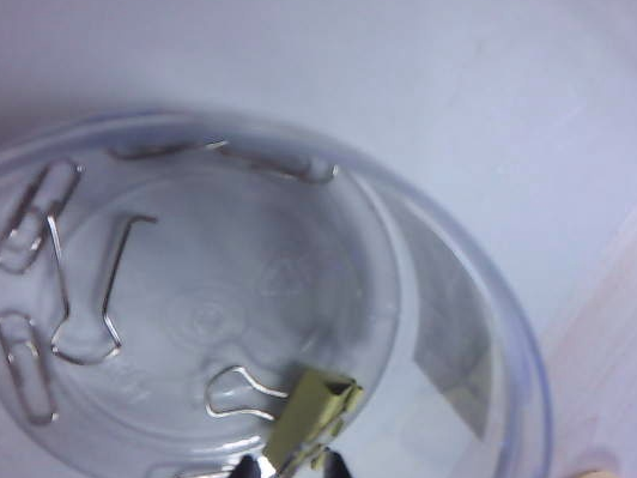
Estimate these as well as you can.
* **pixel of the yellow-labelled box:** Not in this picture
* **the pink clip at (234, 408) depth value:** No pink clip in view
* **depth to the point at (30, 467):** 13 centimetres
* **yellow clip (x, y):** (311, 423)
